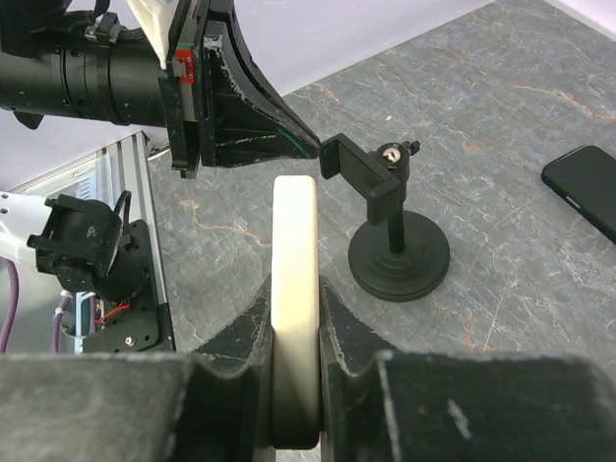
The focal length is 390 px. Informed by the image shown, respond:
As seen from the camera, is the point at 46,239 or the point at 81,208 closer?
the point at 46,239

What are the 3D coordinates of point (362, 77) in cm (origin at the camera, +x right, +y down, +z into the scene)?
(8.9, -25.0, 62.7)

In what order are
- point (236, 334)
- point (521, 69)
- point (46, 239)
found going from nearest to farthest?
point (236, 334)
point (46, 239)
point (521, 69)

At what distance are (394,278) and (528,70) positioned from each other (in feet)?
1.255

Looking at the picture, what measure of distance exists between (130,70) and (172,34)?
4.1 centimetres

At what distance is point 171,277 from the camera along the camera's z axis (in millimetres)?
504

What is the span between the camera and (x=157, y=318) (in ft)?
1.528

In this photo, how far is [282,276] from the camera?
0.098 m

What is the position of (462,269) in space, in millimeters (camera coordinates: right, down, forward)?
(168, 42, 418)

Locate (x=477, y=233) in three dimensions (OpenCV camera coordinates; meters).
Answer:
(0.192, 0.003, 0.436)

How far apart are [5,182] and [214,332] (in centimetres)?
53.4

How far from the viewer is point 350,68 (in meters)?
0.645

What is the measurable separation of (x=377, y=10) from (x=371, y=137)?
271mm

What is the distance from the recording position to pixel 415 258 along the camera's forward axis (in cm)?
42.1

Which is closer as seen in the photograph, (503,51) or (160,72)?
(160,72)

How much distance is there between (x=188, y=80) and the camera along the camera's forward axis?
207 millimetres

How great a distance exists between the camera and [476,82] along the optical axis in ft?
1.840

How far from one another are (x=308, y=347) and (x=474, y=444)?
6.5 cm

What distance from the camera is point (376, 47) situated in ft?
2.239

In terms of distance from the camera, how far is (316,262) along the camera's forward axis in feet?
0.331

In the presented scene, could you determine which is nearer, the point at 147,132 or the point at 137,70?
the point at 137,70

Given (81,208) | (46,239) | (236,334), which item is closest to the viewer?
(236,334)

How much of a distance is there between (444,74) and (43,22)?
1.752ft
